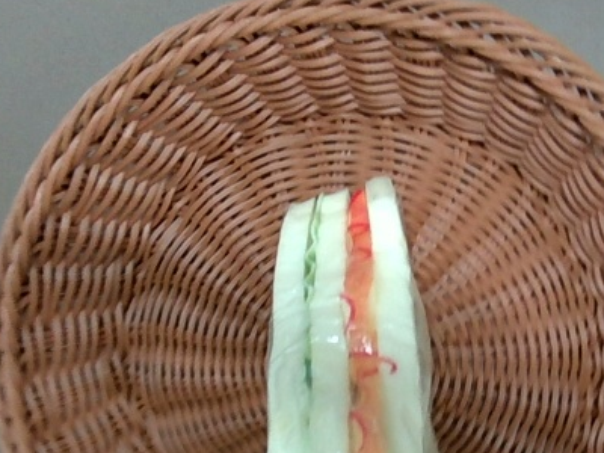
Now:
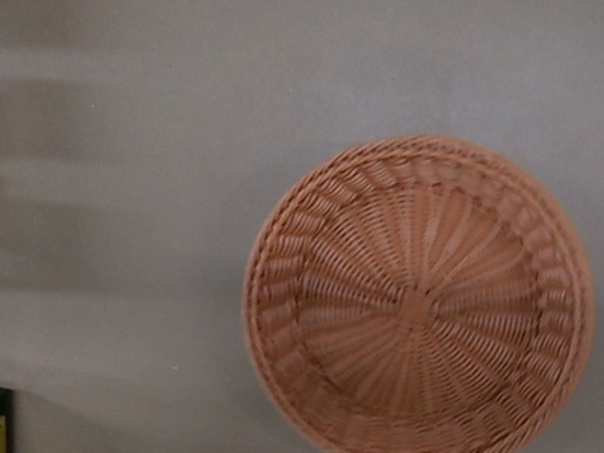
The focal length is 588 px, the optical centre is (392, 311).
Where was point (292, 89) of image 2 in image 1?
out of view
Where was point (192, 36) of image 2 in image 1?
out of view
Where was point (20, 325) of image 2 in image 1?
out of view
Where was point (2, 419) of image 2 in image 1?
out of view
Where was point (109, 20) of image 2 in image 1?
out of view
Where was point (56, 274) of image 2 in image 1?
out of view
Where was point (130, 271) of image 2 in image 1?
out of view
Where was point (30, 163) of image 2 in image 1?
out of view
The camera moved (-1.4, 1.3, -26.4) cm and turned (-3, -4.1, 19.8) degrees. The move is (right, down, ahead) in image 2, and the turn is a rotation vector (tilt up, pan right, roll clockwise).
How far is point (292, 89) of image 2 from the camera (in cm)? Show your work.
In image 1: out of view, so can't triangulate
Depth ≈ 51.8 cm
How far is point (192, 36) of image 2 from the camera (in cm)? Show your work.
In image 1: out of view, so can't triangulate
Depth ≈ 51.7 cm
